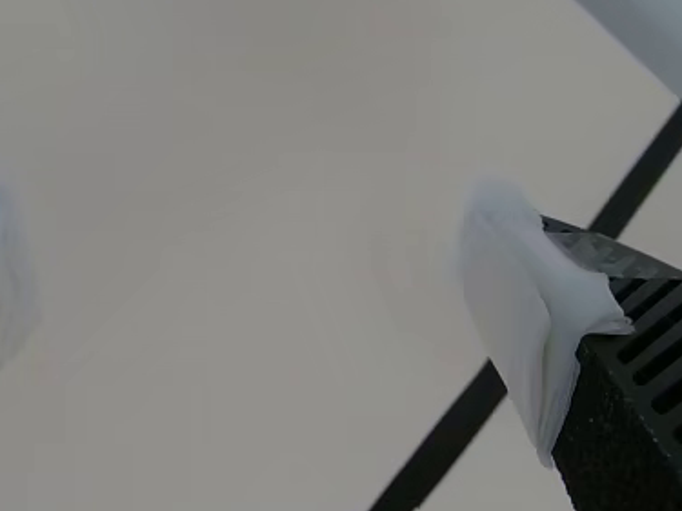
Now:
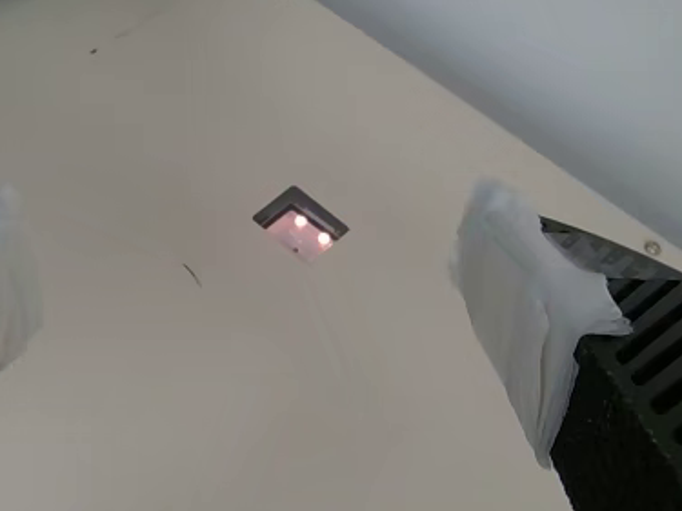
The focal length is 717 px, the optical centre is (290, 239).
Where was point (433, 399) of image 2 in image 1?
[112, 149]
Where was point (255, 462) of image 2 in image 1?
out of view
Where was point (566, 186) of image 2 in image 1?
out of view
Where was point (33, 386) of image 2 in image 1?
out of view
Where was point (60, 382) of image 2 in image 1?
out of view
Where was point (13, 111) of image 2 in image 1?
out of view
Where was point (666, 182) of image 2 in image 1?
out of view
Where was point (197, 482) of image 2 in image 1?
out of view
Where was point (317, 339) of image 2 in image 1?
out of view
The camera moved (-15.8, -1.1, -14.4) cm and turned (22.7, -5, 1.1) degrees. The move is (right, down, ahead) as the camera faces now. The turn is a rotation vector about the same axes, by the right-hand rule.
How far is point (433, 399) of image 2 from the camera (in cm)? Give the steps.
Same point in image 1: (112, 149)
Lens distortion: small
Corrected for the turn = (112, 149) rotated by (-22.7, 5, -1.1) degrees = (175, 441)
Shift in x = 175 - 433 = -258 px
Pixels from centre = 175 - 290 = -115 px
Depth = (focal length · move right - pixels from centre · move ahead) / shift = (717 · (-15.8) - (-115) · (-14.4)) / (-258) = (-11328.6 - 1656) / (-258) = -12984.6 / (-258) = 50.3 cm
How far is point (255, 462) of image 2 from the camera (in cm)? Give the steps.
Same point in image 1: out of view, so can't triangulate
Depth ≈ 46.2 cm
